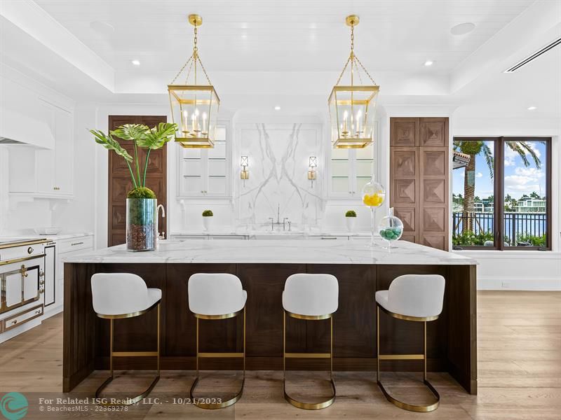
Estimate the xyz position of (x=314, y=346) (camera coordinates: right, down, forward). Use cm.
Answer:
(27, 109, 258)

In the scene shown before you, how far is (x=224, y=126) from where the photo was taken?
206 inches

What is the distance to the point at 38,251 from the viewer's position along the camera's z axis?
11.6 feet

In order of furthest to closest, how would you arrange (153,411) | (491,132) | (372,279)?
(491,132) > (372,279) > (153,411)

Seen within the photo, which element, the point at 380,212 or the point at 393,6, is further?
the point at 380,212

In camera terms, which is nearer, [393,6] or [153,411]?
[153,411]

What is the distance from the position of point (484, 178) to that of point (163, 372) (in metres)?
5.88

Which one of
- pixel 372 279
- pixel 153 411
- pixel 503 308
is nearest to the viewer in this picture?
pixel 153 411

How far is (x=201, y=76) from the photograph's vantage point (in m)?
4.50

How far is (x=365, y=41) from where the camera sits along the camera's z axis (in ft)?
11.9

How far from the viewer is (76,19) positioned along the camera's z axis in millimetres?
3201

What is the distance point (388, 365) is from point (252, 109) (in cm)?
399

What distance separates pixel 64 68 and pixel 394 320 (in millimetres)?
4267

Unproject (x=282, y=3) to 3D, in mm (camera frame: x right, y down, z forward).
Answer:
(16, -1889, 2971)

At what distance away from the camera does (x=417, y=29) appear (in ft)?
11.1

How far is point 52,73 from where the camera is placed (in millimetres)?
3754

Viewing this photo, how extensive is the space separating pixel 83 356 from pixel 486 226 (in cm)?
619

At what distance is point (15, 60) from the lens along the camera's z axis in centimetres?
342

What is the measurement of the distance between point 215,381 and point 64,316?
1.18m

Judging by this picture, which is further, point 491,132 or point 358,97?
point 491,132

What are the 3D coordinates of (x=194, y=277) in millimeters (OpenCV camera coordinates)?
(-564, 444, 2133)

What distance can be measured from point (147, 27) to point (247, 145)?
252 cm

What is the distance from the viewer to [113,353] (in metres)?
2.39
